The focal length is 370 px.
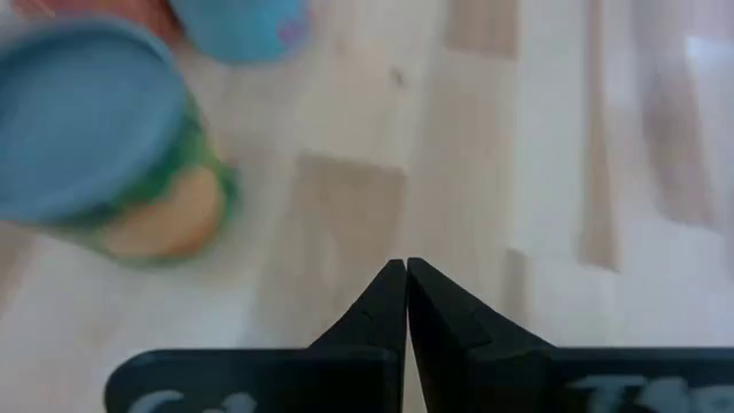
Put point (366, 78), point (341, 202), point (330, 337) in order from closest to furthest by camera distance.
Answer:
point (330, 337)
point (341, 202)
point (366, 78)

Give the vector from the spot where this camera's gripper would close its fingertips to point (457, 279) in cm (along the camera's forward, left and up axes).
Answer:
(3.2, -2.3, -0.7)

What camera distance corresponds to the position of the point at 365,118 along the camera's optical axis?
166 mm

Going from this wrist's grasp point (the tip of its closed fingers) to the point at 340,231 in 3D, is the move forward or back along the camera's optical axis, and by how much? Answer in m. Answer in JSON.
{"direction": "forward", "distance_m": 0.037}

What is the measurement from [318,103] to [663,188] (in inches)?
6.13

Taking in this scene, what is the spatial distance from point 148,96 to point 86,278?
81 millimetres

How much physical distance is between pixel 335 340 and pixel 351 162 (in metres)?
0.106

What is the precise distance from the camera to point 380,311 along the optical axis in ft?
0.234

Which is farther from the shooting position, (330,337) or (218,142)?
(218,142)

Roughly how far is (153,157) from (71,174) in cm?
2.0

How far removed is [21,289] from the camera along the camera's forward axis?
0.135 meters

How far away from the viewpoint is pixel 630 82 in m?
0.180

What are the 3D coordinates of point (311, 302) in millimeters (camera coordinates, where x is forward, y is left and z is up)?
(136, 22, -34)

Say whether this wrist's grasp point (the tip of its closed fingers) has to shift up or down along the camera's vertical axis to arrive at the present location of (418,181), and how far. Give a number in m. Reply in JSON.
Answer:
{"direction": "up", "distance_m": 0.031}

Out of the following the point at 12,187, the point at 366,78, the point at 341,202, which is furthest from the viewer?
the point at 366,78

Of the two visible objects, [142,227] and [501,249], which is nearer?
[142,227]

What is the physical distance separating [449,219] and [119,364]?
130 mm

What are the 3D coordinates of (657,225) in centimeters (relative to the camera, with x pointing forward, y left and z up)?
(15.3, -11.9, -0.6)

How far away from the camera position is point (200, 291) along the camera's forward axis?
0.447 ft

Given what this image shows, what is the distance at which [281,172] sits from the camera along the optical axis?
0.509 ft

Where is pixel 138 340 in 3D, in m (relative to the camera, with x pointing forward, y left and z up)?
(0.130, 0.082, -0.046)

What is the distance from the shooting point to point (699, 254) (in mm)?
149

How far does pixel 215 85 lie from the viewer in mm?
171

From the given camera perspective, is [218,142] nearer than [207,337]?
No

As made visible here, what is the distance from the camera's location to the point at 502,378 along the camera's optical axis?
4.6cm

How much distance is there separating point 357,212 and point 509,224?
62mm

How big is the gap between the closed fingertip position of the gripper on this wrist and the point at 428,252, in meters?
0.037
